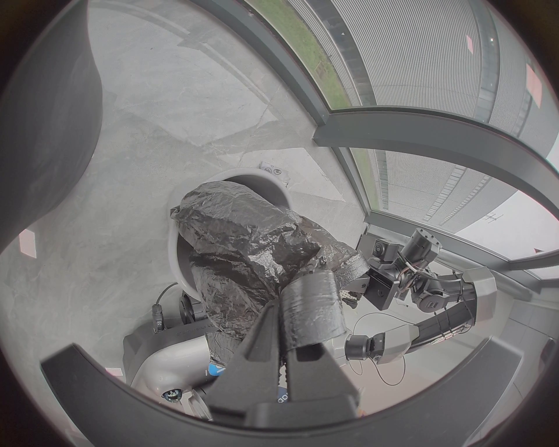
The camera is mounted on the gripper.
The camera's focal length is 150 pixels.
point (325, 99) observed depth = 19.0 inches
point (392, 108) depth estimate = 14.5 inches
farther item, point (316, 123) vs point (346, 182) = point (346, 182)
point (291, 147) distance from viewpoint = 20.8 inches
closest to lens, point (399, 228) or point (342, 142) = point (342, 142)
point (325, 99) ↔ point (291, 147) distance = 10.2 inches
